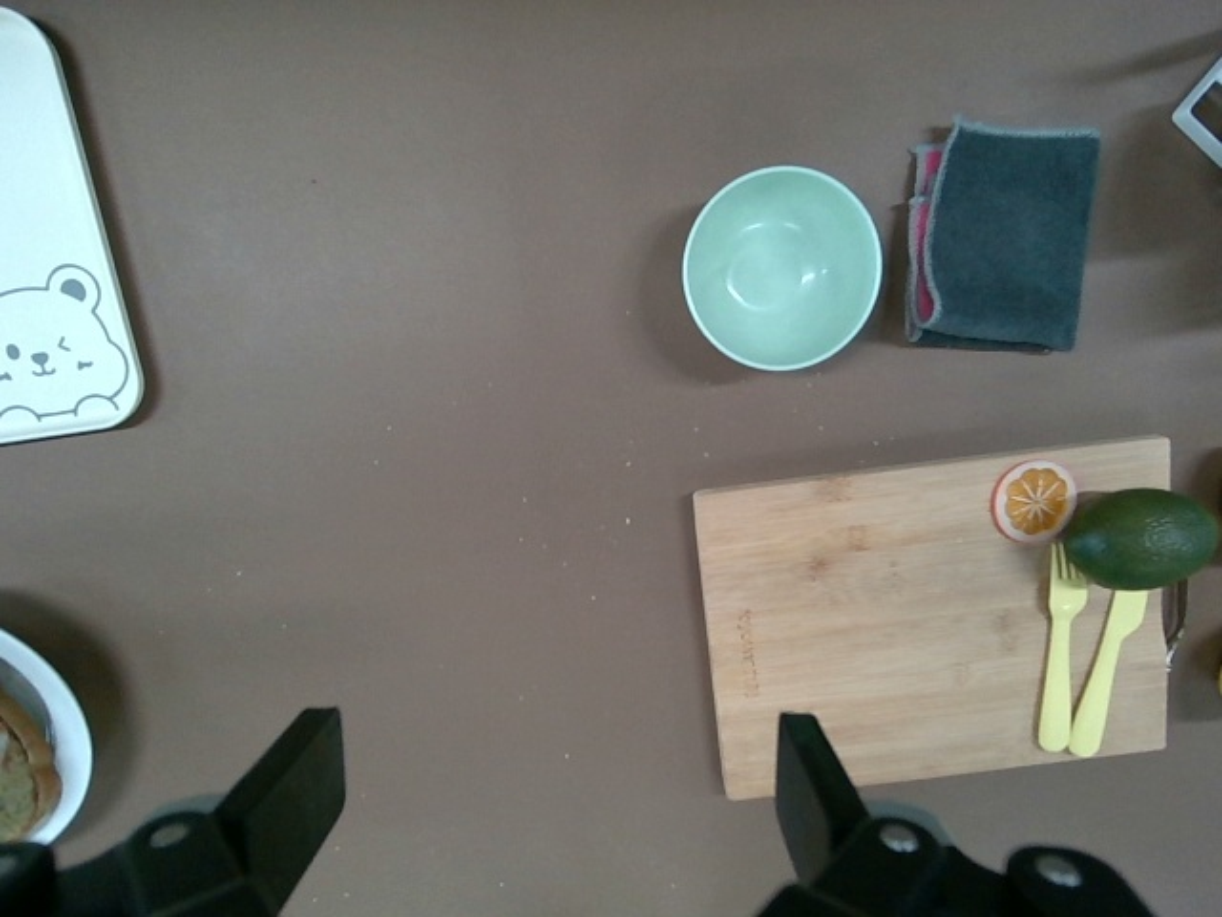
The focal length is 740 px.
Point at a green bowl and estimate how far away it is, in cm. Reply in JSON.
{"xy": [783, 256], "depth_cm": 47.4}
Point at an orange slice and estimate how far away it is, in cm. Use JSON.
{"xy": [1037, 491], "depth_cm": 49.9}
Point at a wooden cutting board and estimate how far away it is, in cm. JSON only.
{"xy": [871, 606], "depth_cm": 51.8}
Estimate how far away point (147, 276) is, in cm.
49.6
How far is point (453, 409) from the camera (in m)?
0.510
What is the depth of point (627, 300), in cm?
49.6
